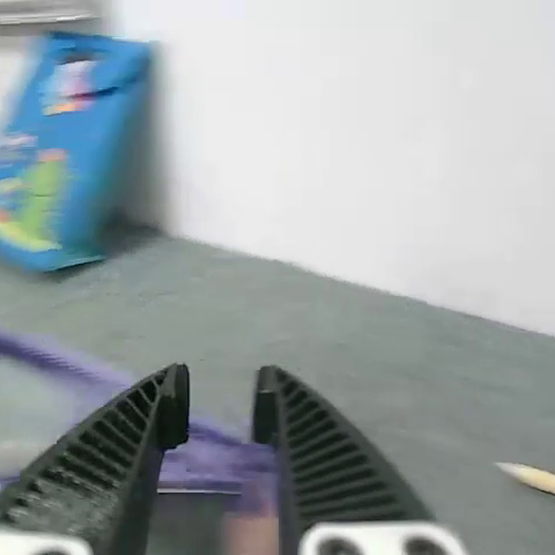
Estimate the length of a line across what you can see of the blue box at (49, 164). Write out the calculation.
Physical span ≈ 27.5 cm
Edges: (19, 264), (89, 35)
Span in pixels = √((89 - 19)² + (264 - 35)²) = 239 px
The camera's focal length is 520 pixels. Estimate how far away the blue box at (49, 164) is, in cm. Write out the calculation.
Distance from the camera = focal length · physical span / span in pixels = 520 · 27.5 / 239 = 59.8 cm
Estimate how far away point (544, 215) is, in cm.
40.2
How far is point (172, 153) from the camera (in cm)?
61.0
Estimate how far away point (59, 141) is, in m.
0.57
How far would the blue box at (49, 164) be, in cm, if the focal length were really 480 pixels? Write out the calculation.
Distance from the camera = focal length · physical span / span in pixels = 480 · 27.5 / 239 = 55.2 cm
